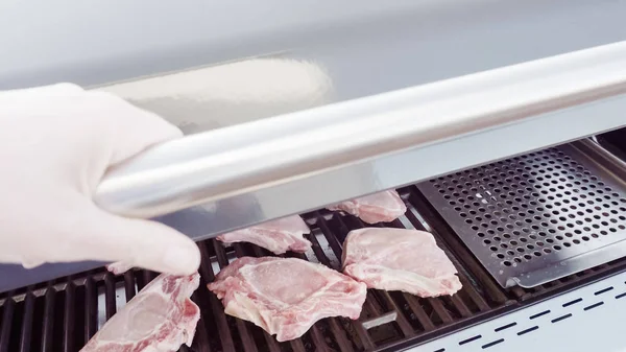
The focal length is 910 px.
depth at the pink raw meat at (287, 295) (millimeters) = 878
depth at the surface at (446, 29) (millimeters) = 791
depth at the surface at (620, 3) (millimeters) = 853
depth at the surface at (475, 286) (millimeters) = 904
